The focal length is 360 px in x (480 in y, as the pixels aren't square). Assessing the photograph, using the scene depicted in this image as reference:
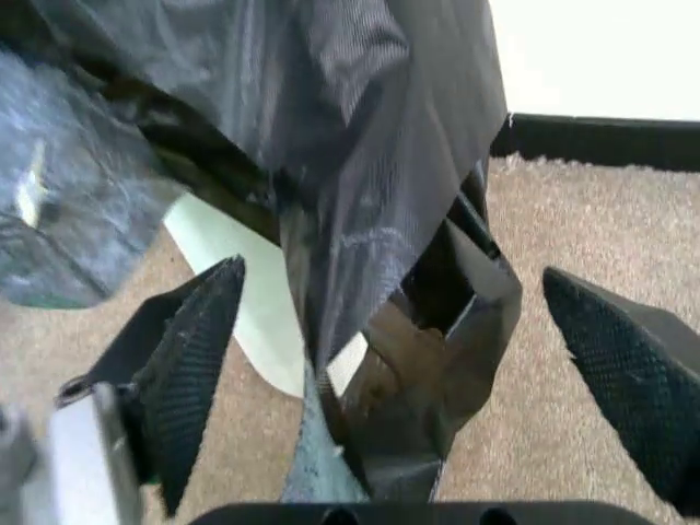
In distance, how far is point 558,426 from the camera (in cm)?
32.7

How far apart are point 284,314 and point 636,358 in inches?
8.74

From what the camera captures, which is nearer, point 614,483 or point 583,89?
point 614,483

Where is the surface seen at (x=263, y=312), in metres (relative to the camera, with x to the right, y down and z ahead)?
(-0.067, 0.028, 0.282)

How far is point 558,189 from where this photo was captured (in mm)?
462

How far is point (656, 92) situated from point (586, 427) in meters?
0.316

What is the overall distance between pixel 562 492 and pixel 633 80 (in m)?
0.364

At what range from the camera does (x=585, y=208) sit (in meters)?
0.443

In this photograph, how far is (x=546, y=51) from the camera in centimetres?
42.0

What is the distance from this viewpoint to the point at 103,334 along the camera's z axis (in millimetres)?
443

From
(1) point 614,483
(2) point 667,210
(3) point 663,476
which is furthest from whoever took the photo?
(2) point 667,210

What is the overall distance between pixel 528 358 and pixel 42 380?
1.813 ft

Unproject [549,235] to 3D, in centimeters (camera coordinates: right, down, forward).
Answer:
(24.7, -2.6, 43.0)

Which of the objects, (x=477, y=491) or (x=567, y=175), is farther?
(x=567, y=175)

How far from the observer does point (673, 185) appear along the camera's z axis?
442mm

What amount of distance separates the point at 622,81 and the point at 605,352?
1.489 ft

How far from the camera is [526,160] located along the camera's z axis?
492 millimetres

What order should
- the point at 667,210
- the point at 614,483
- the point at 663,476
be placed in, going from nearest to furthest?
the point at 663,476 → the point at 614,483 → the point at 667,210

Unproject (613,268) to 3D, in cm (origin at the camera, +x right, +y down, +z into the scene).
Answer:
(30.1, 0.3, 39.8)

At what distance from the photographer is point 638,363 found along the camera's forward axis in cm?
8.3

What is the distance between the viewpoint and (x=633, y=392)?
85 millimetres

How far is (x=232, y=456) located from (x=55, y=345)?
0.277 meters
